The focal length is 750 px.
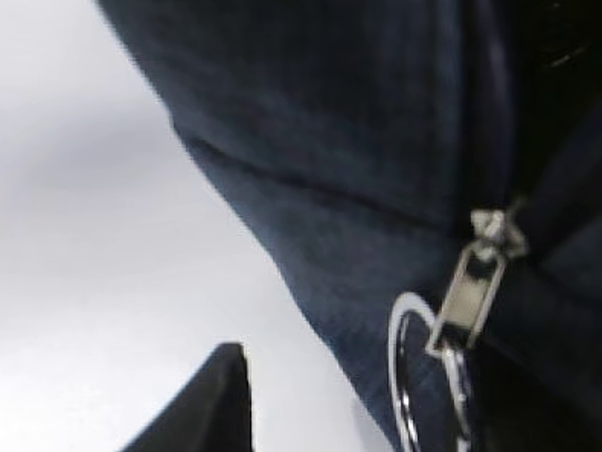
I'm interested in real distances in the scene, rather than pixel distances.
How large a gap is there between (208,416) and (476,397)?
0.034m

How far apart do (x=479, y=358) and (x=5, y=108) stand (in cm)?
17.5

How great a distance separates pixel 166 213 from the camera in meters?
0.208

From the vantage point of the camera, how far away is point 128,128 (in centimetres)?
22.2

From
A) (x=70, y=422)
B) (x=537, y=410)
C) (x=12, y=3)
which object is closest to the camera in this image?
(x=537, y=410)

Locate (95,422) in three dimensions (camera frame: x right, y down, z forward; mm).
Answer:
(-48, 46, 181)

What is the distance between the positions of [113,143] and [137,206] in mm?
23

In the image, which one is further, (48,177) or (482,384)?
(48,177)

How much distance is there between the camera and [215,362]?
10.8cm

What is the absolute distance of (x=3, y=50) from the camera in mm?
239

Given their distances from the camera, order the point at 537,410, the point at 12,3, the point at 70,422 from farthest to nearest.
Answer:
the point at 12,3, the point at 70,422, the point at 537,410

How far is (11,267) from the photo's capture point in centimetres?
20.4

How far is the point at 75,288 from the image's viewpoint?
199 millimetres

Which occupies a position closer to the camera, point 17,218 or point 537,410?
point 537,410

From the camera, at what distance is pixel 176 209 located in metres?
0.208

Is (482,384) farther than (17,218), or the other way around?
(17,218)

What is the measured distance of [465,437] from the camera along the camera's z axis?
0.097 m

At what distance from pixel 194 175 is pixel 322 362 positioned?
66mm

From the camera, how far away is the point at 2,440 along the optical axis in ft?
0.592

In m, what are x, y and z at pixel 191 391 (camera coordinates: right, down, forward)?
(-0.014, 0.022, 0.099)

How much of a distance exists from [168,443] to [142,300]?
0.112 m

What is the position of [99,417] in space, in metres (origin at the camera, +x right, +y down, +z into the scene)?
(-0.047, 0.046, 0.181)

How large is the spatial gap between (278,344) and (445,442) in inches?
3.13
